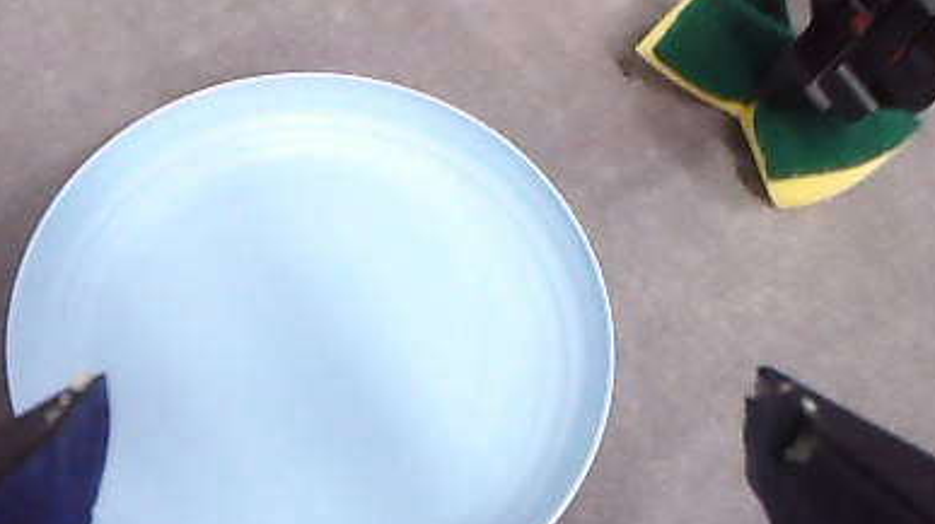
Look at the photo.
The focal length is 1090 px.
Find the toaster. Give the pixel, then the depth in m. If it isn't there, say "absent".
absent
